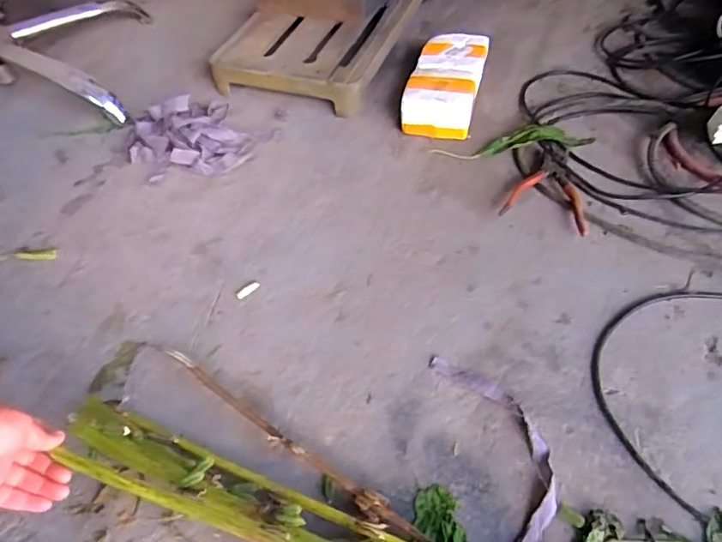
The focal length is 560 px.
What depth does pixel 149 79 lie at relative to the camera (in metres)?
1.209

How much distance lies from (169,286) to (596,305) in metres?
0.579

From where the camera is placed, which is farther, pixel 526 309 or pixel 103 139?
pixel 103 139

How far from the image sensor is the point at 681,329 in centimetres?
71.4

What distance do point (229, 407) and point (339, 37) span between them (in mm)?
769

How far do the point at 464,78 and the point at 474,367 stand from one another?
1.816 feet

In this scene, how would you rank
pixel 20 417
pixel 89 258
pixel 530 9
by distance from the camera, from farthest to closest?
pixel 530 9 → pixel 89 258 → pixel 20 417

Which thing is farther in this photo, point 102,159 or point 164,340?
point 102,159

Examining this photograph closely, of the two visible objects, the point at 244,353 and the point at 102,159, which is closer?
the point at 244,353

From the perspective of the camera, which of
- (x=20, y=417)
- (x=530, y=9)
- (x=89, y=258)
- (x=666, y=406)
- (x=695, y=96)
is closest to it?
(x=20, y=417)

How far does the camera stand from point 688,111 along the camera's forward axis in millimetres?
951

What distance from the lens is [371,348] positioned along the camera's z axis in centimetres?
71.9

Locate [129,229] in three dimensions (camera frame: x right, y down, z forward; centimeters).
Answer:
(-36.0, -6.5, 87.5)

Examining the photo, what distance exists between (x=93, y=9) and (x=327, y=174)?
749mm

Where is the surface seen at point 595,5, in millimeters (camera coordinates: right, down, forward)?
(521, -589, 1252)

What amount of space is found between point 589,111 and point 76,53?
3.504 ft

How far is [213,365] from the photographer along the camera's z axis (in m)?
0.710

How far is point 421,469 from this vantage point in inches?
24.38

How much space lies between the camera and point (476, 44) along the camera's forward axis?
3.430ft

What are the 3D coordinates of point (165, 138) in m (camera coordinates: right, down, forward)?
(-0.337, -0.228, 0.970)

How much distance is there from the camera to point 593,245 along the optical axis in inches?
31.79

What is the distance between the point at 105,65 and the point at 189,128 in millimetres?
408

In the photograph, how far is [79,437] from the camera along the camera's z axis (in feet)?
1.953
